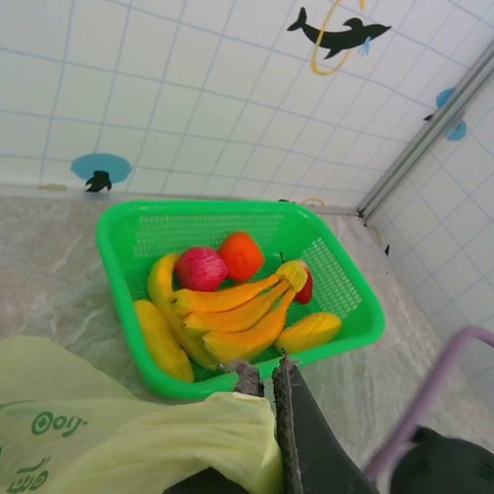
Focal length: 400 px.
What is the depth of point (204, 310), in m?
0.486
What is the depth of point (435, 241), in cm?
87.4
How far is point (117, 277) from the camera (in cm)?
43.5
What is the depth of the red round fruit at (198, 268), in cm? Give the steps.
Real size: about 7.0 cm
Edge pixels: (175, 268), (226, 268)
Apparent size = 226 - 175 = 51 px
Distance from the camera = focal length * real size / apparent size = 400 * 7.0 / 51 = 54.9 cm
